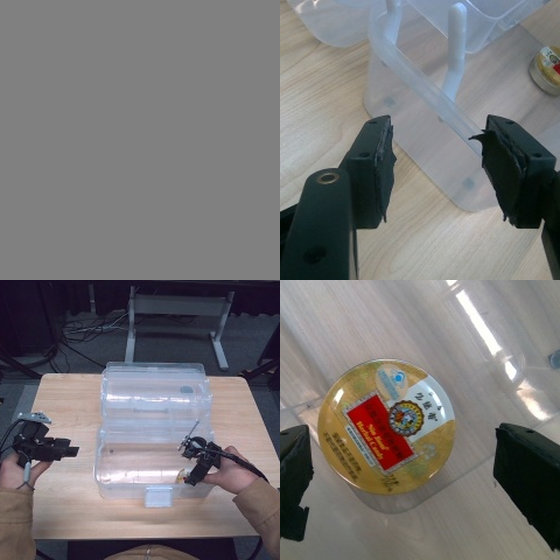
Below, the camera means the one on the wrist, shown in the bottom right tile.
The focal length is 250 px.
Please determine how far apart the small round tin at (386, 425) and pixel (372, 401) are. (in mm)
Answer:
13 millimeters
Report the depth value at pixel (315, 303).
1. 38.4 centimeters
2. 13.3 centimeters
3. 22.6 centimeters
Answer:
2
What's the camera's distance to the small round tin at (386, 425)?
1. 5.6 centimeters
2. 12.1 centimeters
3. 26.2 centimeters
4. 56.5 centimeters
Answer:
2
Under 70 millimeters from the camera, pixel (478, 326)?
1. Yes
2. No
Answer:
2
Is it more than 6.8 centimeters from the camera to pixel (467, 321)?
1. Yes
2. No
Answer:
1
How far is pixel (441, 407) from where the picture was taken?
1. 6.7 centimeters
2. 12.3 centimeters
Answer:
2
